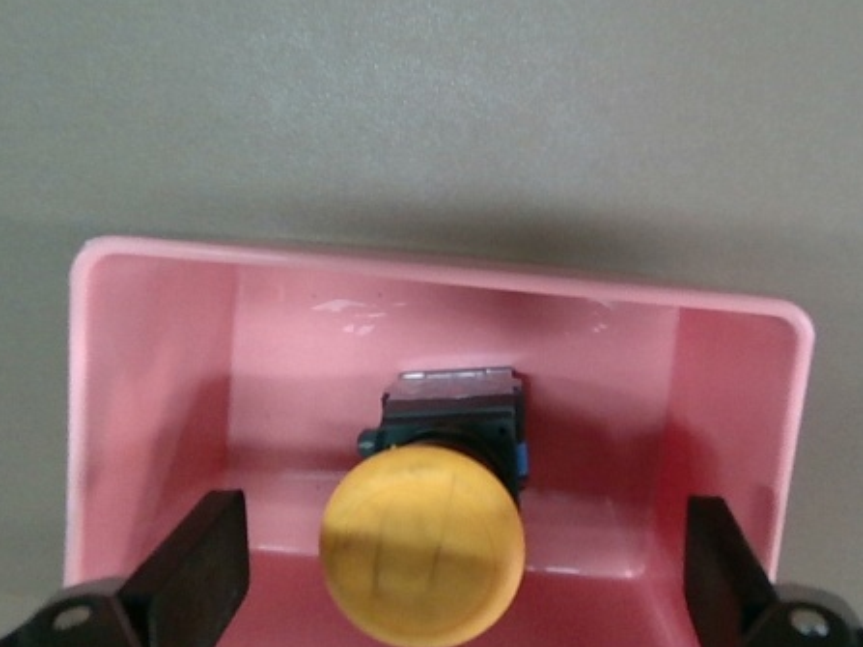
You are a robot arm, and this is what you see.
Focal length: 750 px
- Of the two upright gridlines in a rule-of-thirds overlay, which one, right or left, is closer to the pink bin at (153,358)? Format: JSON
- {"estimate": "left"}
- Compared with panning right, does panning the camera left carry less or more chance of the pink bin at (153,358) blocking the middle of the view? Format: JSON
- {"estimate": "more"}
